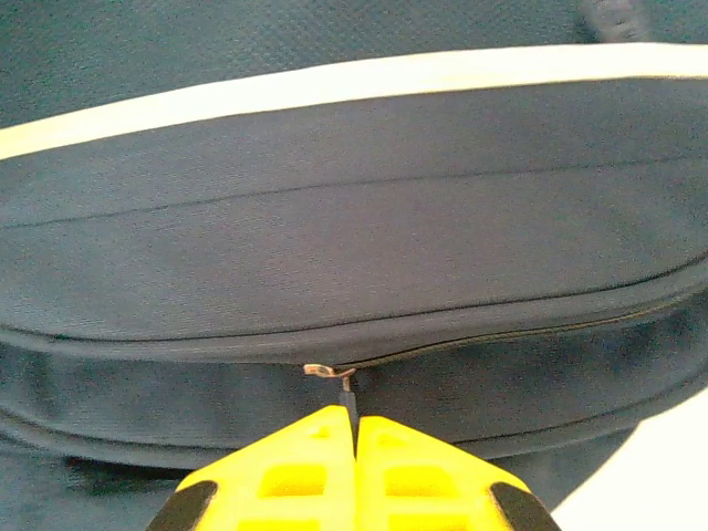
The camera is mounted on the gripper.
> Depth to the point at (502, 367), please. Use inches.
4.7in.
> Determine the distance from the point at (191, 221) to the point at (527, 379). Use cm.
9.7cm.
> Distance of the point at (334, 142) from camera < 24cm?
Yes.
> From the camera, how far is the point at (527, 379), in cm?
11.9cm.
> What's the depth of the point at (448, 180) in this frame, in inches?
4.1in.
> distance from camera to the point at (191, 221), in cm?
10.0cm.
